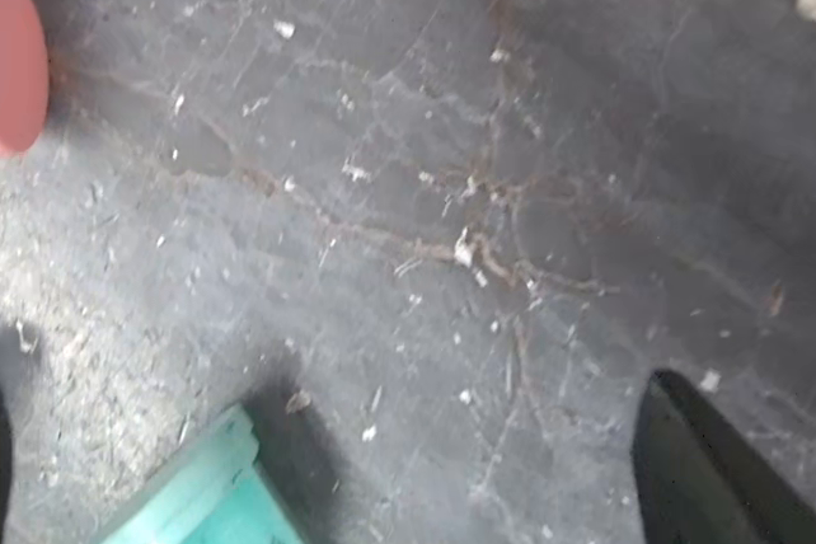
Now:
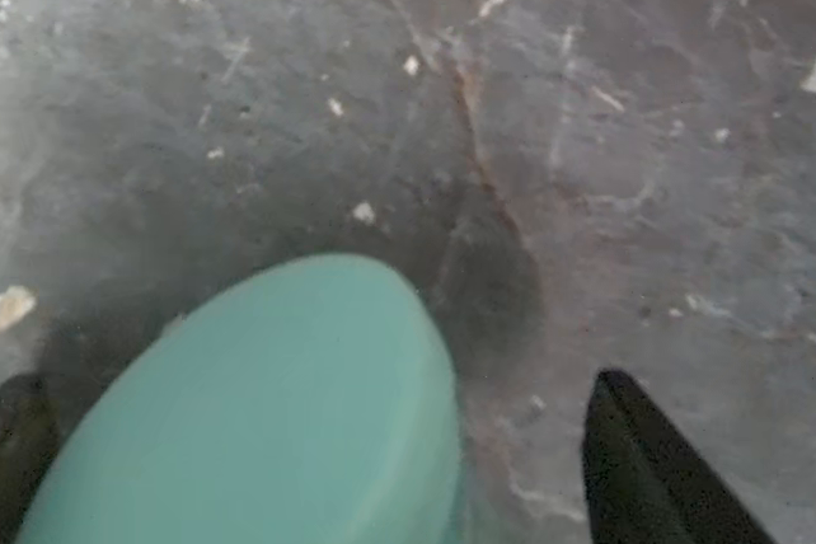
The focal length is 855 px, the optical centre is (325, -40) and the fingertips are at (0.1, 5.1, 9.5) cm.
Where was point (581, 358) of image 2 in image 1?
[572, 513]
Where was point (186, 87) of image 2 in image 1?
[392, 313]
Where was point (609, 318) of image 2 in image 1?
[588, 492]
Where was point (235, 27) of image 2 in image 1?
[416, 290]
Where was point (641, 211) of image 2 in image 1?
[608, 433]
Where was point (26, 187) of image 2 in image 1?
[316, 343]
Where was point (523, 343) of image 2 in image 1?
[540, 493]
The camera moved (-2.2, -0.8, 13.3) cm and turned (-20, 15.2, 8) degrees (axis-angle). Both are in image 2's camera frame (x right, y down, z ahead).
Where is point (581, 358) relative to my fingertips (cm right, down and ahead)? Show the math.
Match in image 1: (572, 513)
Lens distortion: small, but non-square pixels can throw off triangulation
Depth by eye ≈ 10.6 cm
Right of the camera ≈ 3.2 cm
Down from the camera ≈ 4.6 cm
Offset = (right, down, depth) - fingertips = (3.2, 4.6, 10.6) - (0.1, 5.1, 9.5) = (3.1, -0.5, 1.1) cm
Would closing now pinch that exact spot? maybe
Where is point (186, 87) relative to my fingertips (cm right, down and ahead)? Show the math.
Match in image 1: (392, 313)
Lens distortion: small, but non-square pixels can throw off triangulation
Depth by eye ≈ 9.6 cm
Right of the camera = (x - centre x) * depth / focal length = (186 - 325) * 9.6 / 855 = -1.6 cm
Down from the camera = (y - centre y) * depth / focal length = (87 - (-40)) * 9.6 / 855 = 1.4 cm
Offset = (right, down, depth) - fingertips = (-1.6, 1.4, 9.6) - (0.1, 5.1, 9.5) = (-1.7, -3.7, 0.1) cm
Would closing now pinch that exact spot? no
